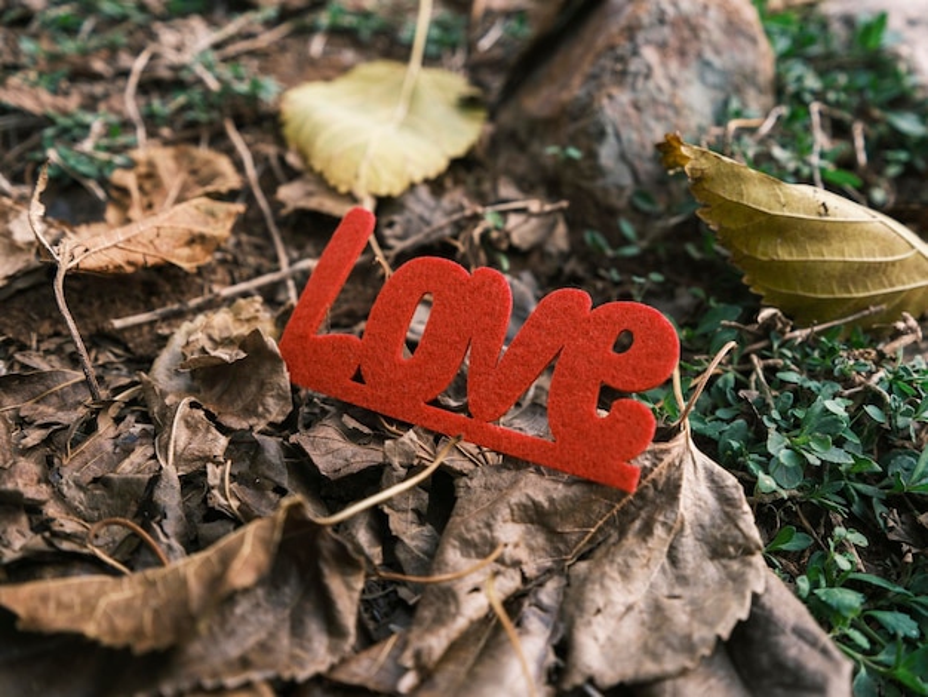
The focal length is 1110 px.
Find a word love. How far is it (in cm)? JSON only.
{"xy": [488, 365], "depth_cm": 21.3}
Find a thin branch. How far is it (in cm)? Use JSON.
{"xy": [218, 295], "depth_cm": 25.1}
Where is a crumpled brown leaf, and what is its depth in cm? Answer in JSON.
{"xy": [610, 562], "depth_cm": 19.6}
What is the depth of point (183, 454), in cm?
21.2
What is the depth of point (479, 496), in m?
0.20
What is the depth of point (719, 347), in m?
0.24
